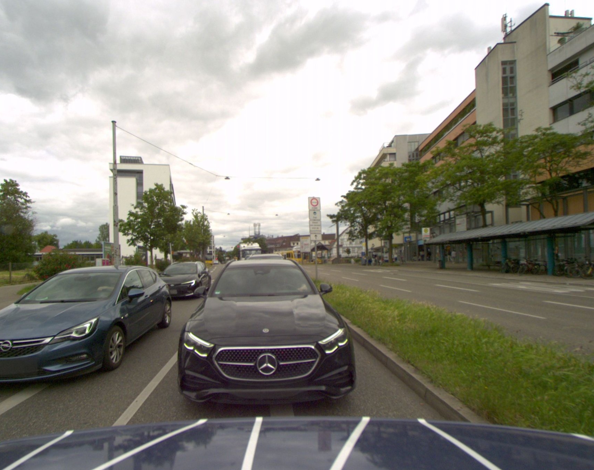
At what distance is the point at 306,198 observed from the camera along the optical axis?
14.3 metres

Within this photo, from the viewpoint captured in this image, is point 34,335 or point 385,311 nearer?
point 34,335

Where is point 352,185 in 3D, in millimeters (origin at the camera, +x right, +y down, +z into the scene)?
(6686, -6230, 42677)

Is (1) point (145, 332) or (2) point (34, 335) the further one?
(1) point (145, 332)

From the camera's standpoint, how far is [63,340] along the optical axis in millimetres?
3398

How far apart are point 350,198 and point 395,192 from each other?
8205 millimetres

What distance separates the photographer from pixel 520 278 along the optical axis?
21490mm

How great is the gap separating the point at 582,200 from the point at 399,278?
18.8 meters

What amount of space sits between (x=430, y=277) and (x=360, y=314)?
19.8 metres

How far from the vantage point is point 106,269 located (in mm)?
27106

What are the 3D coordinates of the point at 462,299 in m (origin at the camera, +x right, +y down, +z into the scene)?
(6.16, 2.50, 12.72)

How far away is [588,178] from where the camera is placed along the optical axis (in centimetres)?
3562

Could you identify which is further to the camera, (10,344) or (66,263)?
(66,263)

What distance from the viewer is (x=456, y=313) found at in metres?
9.50

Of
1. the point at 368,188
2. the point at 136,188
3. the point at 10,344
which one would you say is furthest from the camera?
the point at 136,188

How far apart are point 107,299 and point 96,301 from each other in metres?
0.17

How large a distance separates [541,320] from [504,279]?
14527mm

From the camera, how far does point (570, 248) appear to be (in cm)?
3085

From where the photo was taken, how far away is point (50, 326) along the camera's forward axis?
362cm

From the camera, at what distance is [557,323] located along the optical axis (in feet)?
27.8

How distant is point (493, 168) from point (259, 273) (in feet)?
97.2

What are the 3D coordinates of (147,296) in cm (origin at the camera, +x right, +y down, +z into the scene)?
(-297, 120, 582)

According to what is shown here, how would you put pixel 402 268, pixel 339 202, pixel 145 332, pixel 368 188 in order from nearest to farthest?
pixel 145 332 → pixel 402 268 → pixel 368 188 → pixel 339 202
